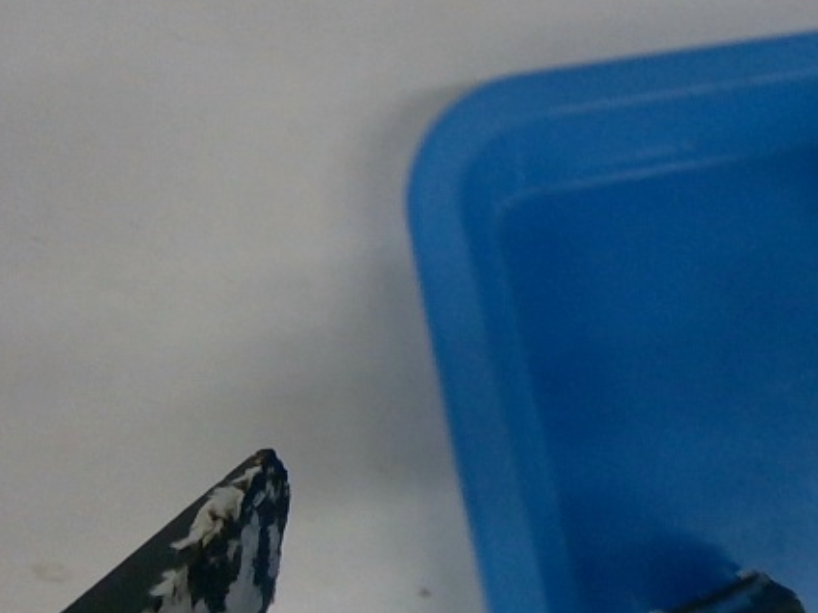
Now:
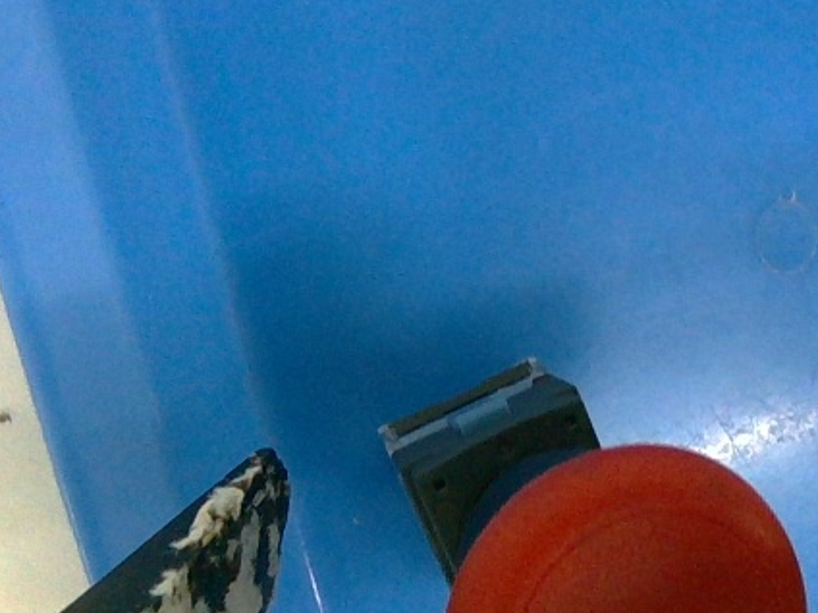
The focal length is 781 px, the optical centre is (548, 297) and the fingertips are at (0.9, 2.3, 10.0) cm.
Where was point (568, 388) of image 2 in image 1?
[788, 592]
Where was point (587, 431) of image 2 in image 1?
out of view
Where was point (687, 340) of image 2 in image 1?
out of view
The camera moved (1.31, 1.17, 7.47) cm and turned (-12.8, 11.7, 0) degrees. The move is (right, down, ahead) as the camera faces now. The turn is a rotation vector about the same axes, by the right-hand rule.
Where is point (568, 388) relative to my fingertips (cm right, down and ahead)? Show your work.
In image 1: (788, 592)
Lens distortion: too large to triangulate
Depth by eye ≈ 11.3 cm
Right of the camera = (x - centre x) × depth / focal length = (568 - 548) × 11.3 / 781 = 0.3 cm
Down from the camera = (y - centre y) × depth / focal length = (388 - 297) × 11.3 / 781 = 1.3 cm
Offset = (right, down, depth) - fingertips = (0.3, 1.3, 11.3) - (0.9, 2.3, 10.0) = (-0.6, -1.0, 1.3) cm
Between the fingers? no
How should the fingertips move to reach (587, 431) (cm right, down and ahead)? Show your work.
In image 1: out of view, so can't triangulate
Depth by eye ≈ 11.1 cm
Right of the camera = (x - centre x) × depth / focal length = (587 - 548) × 11.1 / 781 = 0.6 cm
Down from the camera = (y - centre y) × depth / focal length = (431 - 297) × 11.1 / 781 = 1.9 cm
Offset = (right, down, depth) - fingertips = (0.6, 1.9, 11.1) - (0.9, 2.3, 10.0) = (-0.3, -0.4, 1.1) cm
Between the fingers? maybe
